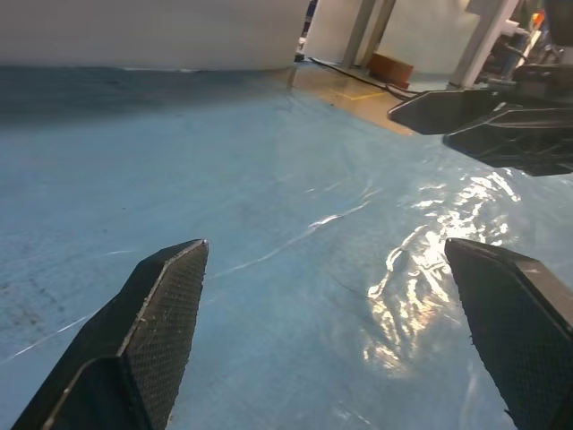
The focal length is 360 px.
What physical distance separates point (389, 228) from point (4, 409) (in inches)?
11.24

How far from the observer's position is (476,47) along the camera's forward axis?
1.036 m

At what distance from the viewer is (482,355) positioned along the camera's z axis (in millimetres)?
83

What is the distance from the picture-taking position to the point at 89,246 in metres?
0.209

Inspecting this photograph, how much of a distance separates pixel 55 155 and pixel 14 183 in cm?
5.0

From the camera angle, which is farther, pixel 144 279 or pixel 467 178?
pixel 467 178

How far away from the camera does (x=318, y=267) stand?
0.247 meters

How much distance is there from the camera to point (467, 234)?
0.351m

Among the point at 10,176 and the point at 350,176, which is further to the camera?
the point at 350,176

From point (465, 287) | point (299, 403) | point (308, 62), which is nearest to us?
point (465, 287)

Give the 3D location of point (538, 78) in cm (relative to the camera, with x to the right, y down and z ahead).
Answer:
(14.3, -8.0, 19.9)

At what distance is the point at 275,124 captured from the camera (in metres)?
0.493

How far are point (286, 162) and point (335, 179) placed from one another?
5.6 cm

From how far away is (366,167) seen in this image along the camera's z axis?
44.1 cm

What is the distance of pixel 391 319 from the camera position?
0.733ft

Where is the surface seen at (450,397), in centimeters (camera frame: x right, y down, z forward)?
(8.5, 9.4, 18.3)

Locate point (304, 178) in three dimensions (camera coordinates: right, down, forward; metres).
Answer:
(0.018, -0.041, 0.365)

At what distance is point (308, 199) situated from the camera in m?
0.329

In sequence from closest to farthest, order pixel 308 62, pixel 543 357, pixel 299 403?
1. pixel 543 357
2. pixel 299 403
3. pixel 308 62

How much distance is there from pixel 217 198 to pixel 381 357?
0.568ft

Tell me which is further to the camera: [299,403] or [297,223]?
[297,223]

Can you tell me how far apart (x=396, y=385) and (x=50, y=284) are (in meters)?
0.186

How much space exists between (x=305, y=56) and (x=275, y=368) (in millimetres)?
1006
